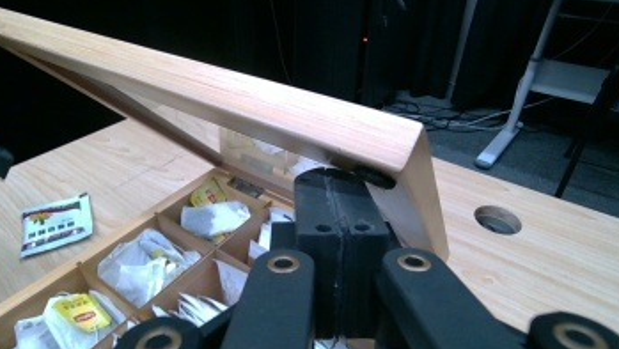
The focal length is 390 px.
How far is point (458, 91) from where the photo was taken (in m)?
2.274

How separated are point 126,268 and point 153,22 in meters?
0.963

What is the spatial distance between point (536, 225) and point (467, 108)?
6.640 feet

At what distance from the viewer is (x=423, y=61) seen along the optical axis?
2.298m

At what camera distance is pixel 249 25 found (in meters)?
1.374

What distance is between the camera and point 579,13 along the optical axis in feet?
6.107

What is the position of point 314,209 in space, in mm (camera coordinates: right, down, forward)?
(1, 8, 86)

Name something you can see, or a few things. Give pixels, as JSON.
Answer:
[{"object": "lid", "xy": [211, 100]}]

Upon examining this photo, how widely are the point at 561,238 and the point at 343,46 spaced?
1420 millimetres

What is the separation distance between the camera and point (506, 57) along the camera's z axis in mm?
2167

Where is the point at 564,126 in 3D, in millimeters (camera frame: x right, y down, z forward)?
(1337, -252, 2063)

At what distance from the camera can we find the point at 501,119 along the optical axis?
2.180 meters

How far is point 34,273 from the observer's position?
353mm

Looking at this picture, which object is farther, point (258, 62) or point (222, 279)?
point (258, 62)

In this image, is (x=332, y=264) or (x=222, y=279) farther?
(x=222, y=279)

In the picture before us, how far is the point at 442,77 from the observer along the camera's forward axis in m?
2.325

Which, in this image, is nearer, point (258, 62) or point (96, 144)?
point (96, 144)

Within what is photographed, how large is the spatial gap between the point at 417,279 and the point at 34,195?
20.39 inches
